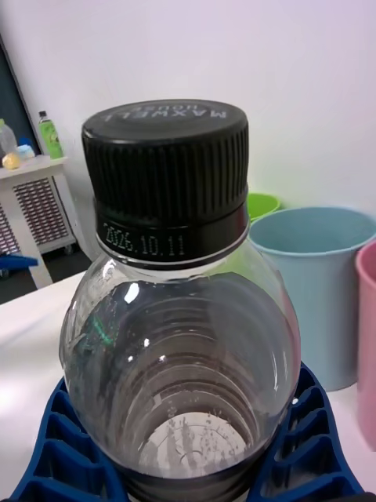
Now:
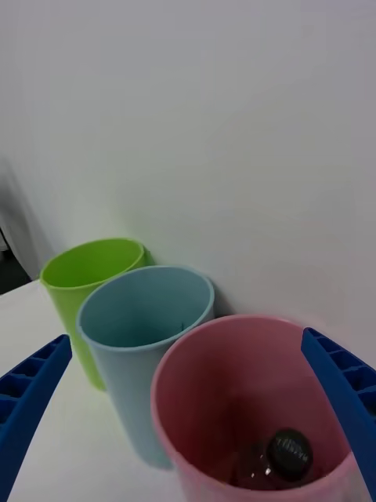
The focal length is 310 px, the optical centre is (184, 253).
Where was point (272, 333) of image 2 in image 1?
out of view
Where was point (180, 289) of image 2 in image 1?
[327, 227]
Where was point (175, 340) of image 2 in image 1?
[360, 247]
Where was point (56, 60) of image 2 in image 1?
[199, 30]
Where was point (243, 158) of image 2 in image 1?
out of view
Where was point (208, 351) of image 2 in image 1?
out of view
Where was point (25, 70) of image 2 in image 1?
[153, 50]
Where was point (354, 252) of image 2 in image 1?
out of view
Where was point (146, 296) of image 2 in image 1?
[291, 235]
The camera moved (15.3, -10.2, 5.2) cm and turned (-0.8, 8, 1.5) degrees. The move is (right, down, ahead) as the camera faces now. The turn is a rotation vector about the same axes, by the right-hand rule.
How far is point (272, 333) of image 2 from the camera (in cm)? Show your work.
Match in image 1: out of view, so can't triangulate
Depth by eye ~ 31.3 cm
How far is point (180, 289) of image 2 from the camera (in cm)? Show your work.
Match in image 1: (327, 227)
Lens distortion: small
With the camera's turn undone = (327, 227) rotated by (0.8, -8, -1.5) degrees = (277, 221)
Disparity in x = 277 - 180 = 97 px
Pixels from centre = 277 - 184 = 93 px
Depth = (focal length * move right - pixels from centre * move ahead) / disparity = (310 * 15.3 - 93 * 5.2) / 97 = (4743 - 483.6) / 97 = 4259.4 / 97 = 43.9 cm
